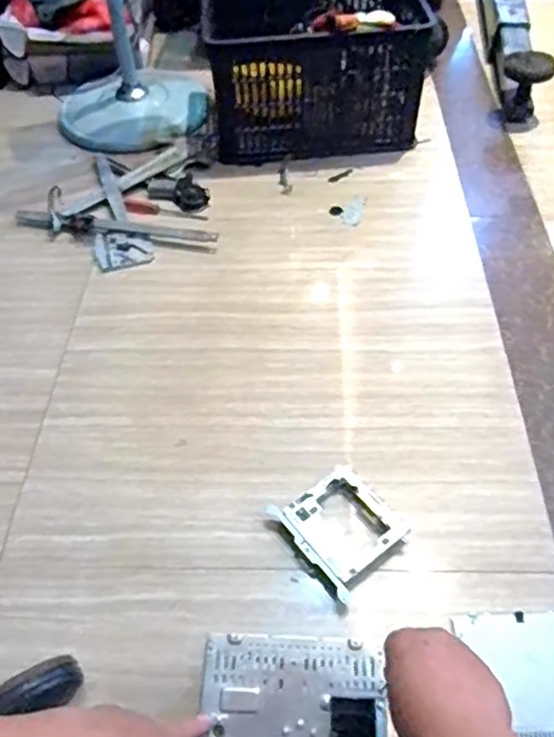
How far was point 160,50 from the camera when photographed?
2130 mm

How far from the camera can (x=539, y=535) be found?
0.877 m

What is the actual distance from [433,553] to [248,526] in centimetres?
27.0

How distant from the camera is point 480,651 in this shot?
768 mm

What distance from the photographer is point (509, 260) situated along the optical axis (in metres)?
1.274

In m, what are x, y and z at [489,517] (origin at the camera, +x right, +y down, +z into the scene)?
(0.313, 0.221, 0.896)

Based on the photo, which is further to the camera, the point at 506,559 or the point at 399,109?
the point at 399,109

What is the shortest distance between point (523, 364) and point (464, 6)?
68.19 inches

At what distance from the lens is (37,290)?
1.255 m

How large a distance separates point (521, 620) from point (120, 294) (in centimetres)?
91.9

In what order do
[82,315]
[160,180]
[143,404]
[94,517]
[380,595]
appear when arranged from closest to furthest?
[380,595], [94,517], [143,404], [82,315], [160,180]

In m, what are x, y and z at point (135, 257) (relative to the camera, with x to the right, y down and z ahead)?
(-0.305, -0.238, 1.330)

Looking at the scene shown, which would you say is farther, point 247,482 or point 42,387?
point 42,387

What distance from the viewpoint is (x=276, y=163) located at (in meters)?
1.561

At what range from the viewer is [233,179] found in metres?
1.506

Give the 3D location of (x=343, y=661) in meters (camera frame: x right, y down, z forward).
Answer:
(0.065, 0.288, 0.590)

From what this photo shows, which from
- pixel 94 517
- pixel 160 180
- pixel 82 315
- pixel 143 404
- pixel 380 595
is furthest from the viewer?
pixel 160 180

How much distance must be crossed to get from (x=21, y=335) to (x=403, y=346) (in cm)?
71.9

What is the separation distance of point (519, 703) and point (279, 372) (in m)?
0.617

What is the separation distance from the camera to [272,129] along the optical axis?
5.062ft

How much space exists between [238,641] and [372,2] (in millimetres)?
1668

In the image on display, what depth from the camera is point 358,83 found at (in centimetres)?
148.1

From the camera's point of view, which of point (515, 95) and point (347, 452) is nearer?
point (347, 452)
